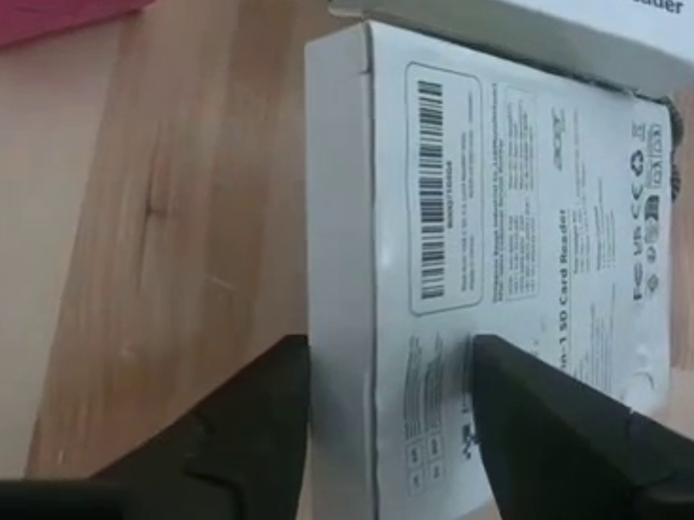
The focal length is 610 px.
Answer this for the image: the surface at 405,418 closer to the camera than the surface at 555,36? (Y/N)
Y
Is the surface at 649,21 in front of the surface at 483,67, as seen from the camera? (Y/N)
N
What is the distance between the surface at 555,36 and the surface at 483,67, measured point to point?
2.8 centimetres
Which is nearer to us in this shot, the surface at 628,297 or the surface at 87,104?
The surface at 87,104
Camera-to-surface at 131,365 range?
12.4 centimetres
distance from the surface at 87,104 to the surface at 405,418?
9.0 centimetres
